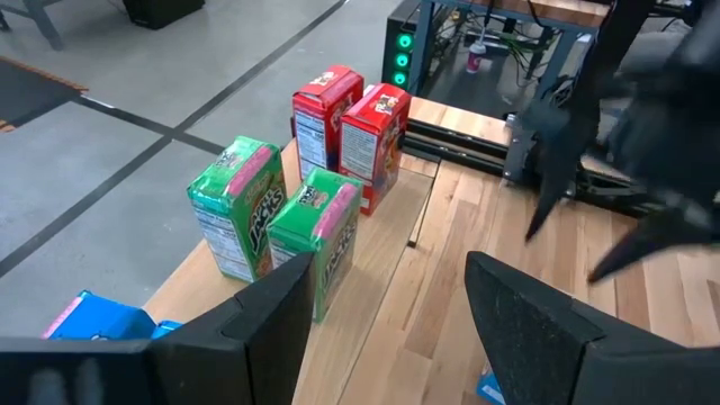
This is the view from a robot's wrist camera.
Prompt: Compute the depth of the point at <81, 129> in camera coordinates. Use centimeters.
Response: roughly 202.6 cm

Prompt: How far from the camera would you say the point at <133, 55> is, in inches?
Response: roughly 102.4 in

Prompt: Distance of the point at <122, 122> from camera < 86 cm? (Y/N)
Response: N

